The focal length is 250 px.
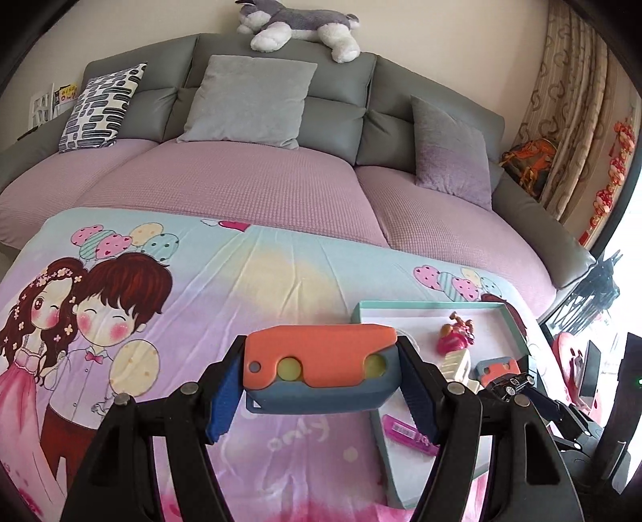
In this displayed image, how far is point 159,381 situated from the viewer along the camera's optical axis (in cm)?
18.4

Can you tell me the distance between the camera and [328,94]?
2.523ft

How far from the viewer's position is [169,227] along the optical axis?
0.329 metres

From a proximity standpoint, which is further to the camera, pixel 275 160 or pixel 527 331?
pixel 275 160

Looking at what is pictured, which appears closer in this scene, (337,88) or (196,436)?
(196,436)

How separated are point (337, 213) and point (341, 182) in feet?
0.576

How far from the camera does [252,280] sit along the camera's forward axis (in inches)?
11.76

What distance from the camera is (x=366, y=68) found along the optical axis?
0.747 meters

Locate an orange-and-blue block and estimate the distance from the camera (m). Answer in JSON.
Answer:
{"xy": [321, 368], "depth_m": 0.095}

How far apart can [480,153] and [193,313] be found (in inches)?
43.74

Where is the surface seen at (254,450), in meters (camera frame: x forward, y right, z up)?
(0.168, -0.056, -0.150)

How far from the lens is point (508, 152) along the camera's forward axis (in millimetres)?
1003

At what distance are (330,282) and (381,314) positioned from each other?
80 mm

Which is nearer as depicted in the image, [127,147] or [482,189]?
[127,147]

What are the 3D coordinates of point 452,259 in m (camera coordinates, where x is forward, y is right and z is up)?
(0.504, 0.301, 0.040)

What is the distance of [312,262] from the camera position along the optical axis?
1.143 ft

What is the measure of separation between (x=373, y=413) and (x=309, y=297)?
15.7cm

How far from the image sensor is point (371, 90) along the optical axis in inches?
31.91
